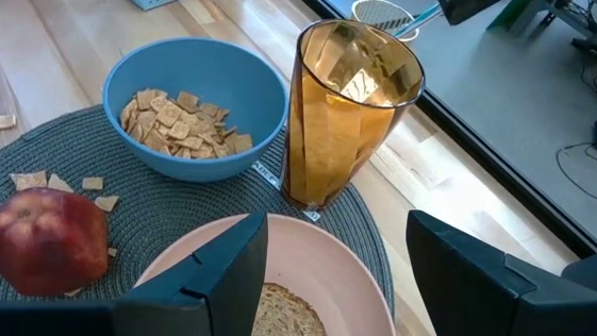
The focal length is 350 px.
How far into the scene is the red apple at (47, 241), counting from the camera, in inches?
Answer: 8 inches
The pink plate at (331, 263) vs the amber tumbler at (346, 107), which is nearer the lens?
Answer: the amber tumbler
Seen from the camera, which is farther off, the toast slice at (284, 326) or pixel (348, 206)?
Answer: pixel (348, 206)
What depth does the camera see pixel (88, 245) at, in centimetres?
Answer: 23 centimetres
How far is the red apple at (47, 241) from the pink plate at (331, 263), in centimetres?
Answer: 20 centimetres
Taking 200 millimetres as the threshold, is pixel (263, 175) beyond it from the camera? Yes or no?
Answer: yes
